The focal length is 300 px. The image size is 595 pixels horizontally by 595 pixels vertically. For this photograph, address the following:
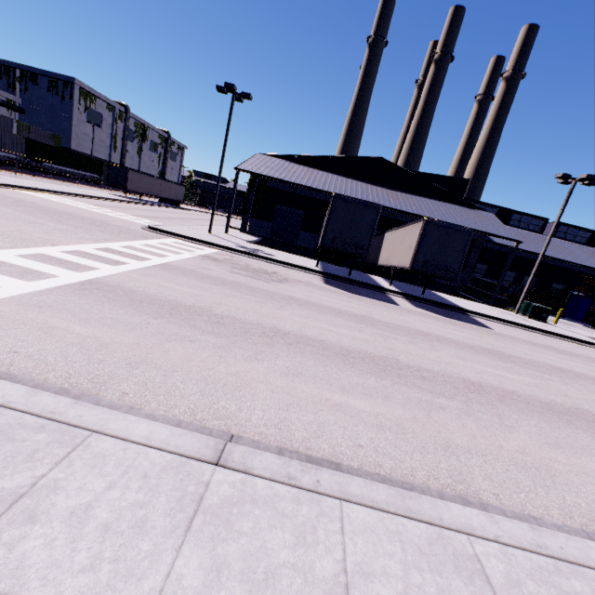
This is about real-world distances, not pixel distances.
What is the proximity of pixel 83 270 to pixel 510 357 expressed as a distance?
14.2 meters

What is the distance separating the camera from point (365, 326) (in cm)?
987

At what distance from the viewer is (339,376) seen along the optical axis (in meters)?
5.94

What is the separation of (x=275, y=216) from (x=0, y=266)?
2590cm

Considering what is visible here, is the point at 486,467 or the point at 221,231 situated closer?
the point at 486,467

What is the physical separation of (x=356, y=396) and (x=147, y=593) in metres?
4.04

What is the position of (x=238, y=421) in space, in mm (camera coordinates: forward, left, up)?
(3973, 788, -1657)

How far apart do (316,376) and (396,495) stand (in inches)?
110

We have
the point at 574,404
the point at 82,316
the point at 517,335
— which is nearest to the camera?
the point at 82,316

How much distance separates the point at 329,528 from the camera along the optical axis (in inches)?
102

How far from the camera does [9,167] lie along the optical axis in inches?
1396

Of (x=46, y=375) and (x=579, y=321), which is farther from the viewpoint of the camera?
(x=579, y=321)

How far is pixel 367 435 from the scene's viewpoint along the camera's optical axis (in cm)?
438

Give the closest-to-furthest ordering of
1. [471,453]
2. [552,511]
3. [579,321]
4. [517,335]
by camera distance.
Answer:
[552,511] → [471,453] → [517,335] → [579,321]

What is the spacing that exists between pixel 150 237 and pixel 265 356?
43.2 ft

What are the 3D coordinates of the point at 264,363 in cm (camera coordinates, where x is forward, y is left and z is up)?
(572, 63, -126)

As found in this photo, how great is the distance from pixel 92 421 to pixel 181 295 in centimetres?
558

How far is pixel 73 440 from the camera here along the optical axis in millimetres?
2783

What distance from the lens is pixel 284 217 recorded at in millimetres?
31234

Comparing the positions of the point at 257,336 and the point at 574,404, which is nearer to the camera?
the point at 257,336

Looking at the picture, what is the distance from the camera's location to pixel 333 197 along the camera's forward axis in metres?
15.5

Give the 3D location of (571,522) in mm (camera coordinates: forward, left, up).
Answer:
(3717, -3421, -2817)

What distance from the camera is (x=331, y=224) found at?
15.6m
